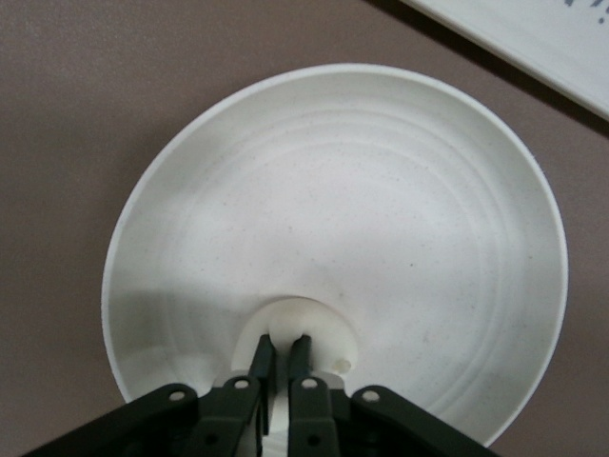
Tell me the distance from the viewpoint to the plate located at (362, 209). Reply in plain English.
Answer:
Its depth is about 165 mm.
what is distance between the point at (419, 182) and the plate located at (362, 209)
Reply in plain English.
Answer:
Approximately 28 mm.
Pick the farther one: the point at (533, 126) or the point at (117, 95). Reply in plain English.
Answer:
the point at (533, 126)
